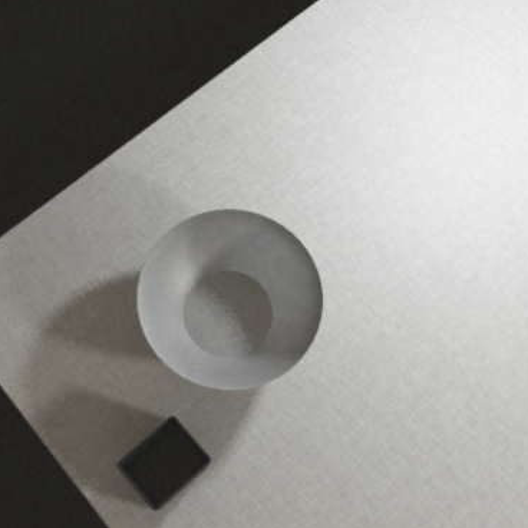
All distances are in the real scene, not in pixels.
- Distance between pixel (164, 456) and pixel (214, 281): 247 mm
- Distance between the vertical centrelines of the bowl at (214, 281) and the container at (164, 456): 220 mm
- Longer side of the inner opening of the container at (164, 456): 90 mm
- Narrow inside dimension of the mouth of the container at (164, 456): 71 mm
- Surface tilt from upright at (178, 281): 42°
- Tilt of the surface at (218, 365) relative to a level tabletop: 47°
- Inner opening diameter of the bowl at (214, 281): 236 mm
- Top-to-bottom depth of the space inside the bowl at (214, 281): 93 mm
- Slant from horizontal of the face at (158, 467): 0°
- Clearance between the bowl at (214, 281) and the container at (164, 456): 48 mm
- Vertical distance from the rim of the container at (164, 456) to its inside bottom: 67 mm
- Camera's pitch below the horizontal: 73°
